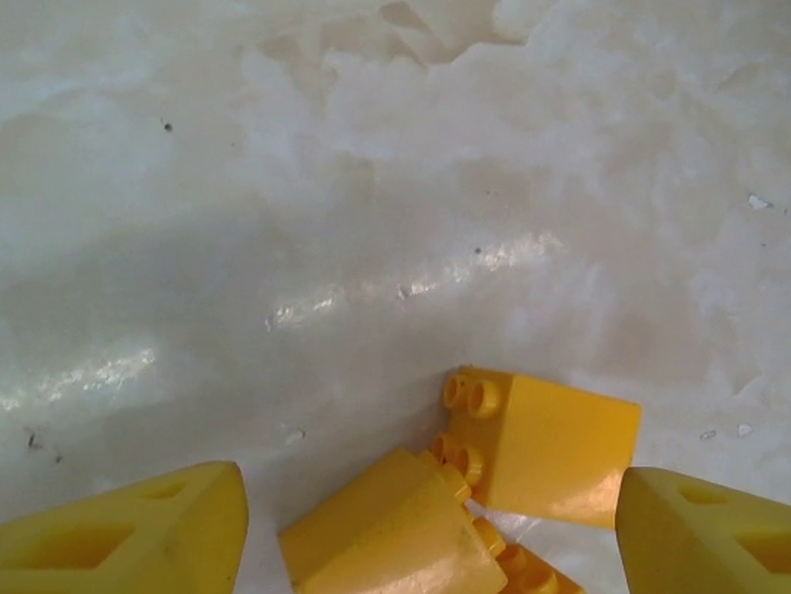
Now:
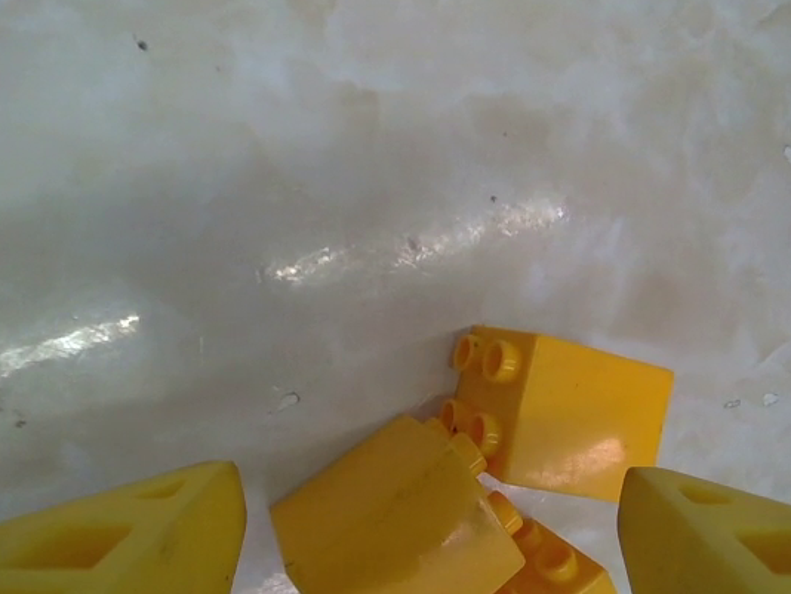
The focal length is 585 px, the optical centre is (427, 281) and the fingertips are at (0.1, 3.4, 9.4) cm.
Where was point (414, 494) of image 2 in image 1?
[405, 518]
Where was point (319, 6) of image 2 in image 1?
[320, 87]
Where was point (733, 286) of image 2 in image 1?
[705, 324]
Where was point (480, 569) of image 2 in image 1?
[466, 588]
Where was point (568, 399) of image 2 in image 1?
[544, 432]
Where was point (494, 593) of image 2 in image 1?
out of view
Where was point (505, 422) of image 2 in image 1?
[488, 454]
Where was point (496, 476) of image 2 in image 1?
[480, 502]
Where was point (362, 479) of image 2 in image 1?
[361, 506]
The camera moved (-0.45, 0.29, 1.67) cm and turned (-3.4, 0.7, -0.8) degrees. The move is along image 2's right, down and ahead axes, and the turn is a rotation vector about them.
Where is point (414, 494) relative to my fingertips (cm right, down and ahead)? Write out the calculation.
In image 1: (405, 518)
Lens distortion: small
Corrected for the turn = (405, 518) rotated by (3.4, -0.7, 0.8) degrees = (395, 478)
Parallax in x = 395 - 414 = -19 px
Pixels from centre = 395 - 427 = -32 px
Depth = (focal length · move right - pixels from centre · move ahead) / parallax = (585 · (-0.45) - (-32) · 1.67) / (-19) = (-263.25 - (-53.44)) / (-19) = -209.81 / (-19) = 11.0 cm
Right of the camera = (x - centre x) · depth / focal length = (414 - 427) · 11.0 / 585 = -0.2 cm
Down from the camera = (y - centre y) · depth / focal length = (494 - 281) · 11.0 / 585 = 4.0 cm
From the fingertips = (right, down, depth) - fingertips = (-0.2, 4.0, 11.0) - (0.1, 3.4, 9.4) = (-0.3, 0.6, 1.6) cm
Between the fingers? maybe
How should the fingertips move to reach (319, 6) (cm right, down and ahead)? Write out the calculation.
In image 1: (320, 87)
Lens distortion: small
Corrected for the turn = (320, 87) rotated by (3.4, -0.7, 0.8) degrees = (313, 46)
Parallax in y = 46 - 6 = 40 px
Pixels from centre = 46 - 281 = -235 px
Depth = (focal length · move down - pixels from centre · move ahead) / parallax = (585 · 0.29 - (-235) · 1.67) / 40 = (169.65 - (-392.45)) / 40 = 562.1 / 40 = 14.1 cm
Right of the camera = (x - centre x) · depth / focal length = (319 - 427) · 14.1 / 585 = -2.6 cm
Down from the camera = (y - centre y) · depth / focal length = (6 - 281) · 14.1 / 585 = -6.6 cm
From the fingertips = (right, down, depth) - fingertips = (-2.6, -6.6, 14.1) - (0.1, 3.4, 9.4) = (-2.7, -10.0, 4.7) cm
Between the fingers? no
